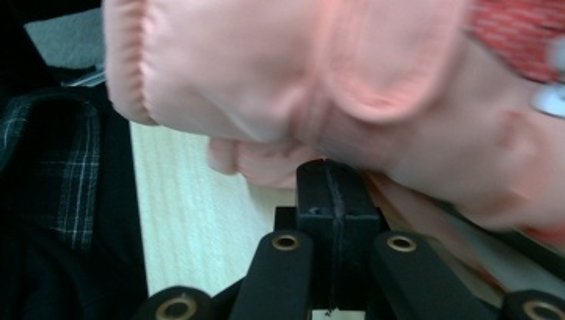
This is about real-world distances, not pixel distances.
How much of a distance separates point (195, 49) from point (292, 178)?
0.06 m

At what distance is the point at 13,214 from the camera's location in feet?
0.75

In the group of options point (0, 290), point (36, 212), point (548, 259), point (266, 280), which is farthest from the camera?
point (36, 212)

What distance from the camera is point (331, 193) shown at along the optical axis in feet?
0.28

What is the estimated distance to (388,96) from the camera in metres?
0.07

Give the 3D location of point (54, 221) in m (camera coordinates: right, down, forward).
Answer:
(-0.154, 0.042, 0.231)

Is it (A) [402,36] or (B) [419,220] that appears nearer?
(A) [402,36]

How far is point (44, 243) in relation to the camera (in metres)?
0.22

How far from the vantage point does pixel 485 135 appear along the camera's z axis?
7.4 cm

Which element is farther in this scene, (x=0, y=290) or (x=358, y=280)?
(x=0, y=290)

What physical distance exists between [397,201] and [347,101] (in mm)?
39

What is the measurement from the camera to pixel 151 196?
154 millimetres

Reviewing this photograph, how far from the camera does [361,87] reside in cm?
7.3

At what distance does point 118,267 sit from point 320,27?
0.22 m

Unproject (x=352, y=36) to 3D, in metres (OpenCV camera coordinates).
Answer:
(0.014, -0.025, 0.070)

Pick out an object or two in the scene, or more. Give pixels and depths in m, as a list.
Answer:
- glove (303, 60): 0.075 m

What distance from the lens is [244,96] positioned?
81 millimetres

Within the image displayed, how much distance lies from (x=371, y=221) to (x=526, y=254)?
4.9 centimetres
